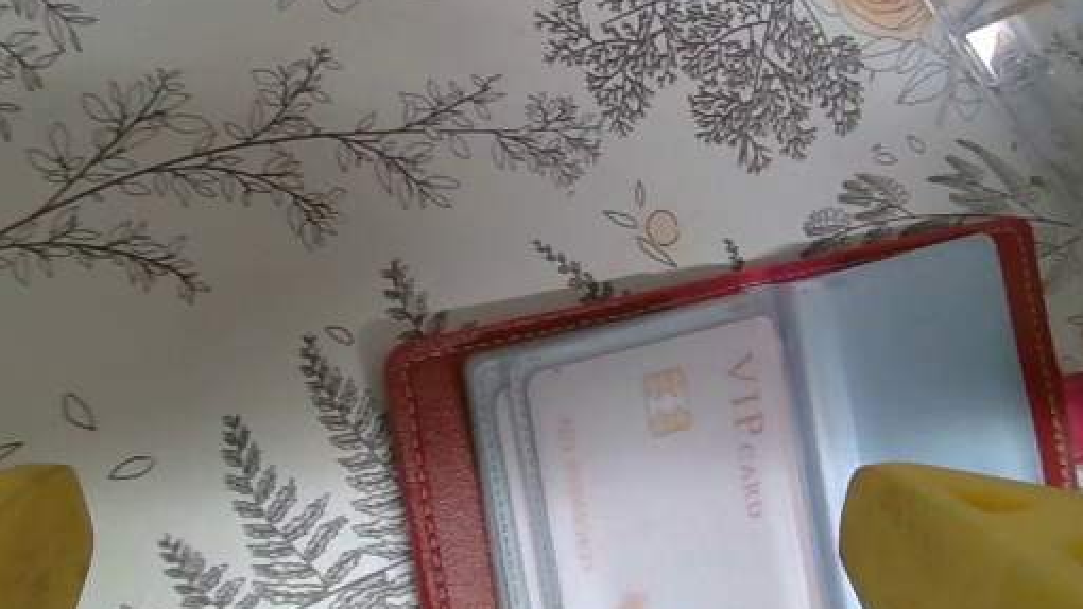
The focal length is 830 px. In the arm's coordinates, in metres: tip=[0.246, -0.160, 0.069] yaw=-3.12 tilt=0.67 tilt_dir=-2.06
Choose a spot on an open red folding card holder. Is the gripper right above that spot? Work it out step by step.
Open red folding card holder: at (920, 363)
Where the gripper would land: (382, 428)
Error right in the image ~ 0.119 m
Error up in the image ~ 0.005 m
Image right, in the arm's axes = (cos(yaw), sin(yaw)) = (cos(-3.12), sin(-3.12)) = (-1.000, -0.022)
Image up, in the arm's axes = (-sin(yaw), cos(yaw)) = (0.022, -1.000)
Move = error right * image right + error up * image up = 0.119 * (-1.000, -0.022) + 0.005 * (0.022, -1.000) = (-0.119, -0.008) m
Target = tip + move = (0.246, -0.160) + (-0.119, -0.008) = (0.127, -0.168) m
Distance to move = sqrt((-0.119)**2 + (-0.008)**2) = 0.119 m
Lined up (within 0.02 m)? 0.119 >= 0.02, so no
